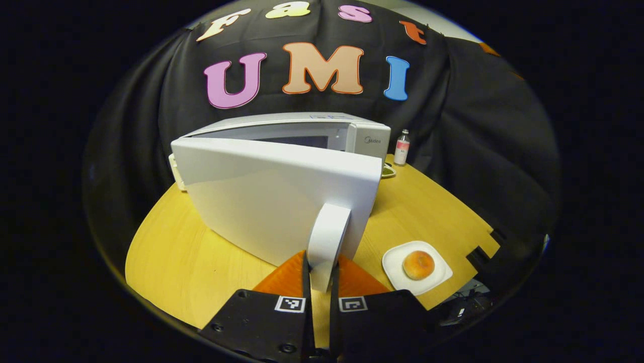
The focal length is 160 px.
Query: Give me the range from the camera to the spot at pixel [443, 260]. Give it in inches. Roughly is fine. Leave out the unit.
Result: 9
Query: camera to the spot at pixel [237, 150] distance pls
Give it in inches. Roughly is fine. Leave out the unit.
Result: 5
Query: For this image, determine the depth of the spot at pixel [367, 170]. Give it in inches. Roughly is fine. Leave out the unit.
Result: 4
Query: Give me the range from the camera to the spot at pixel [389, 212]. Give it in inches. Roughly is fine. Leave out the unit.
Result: 16
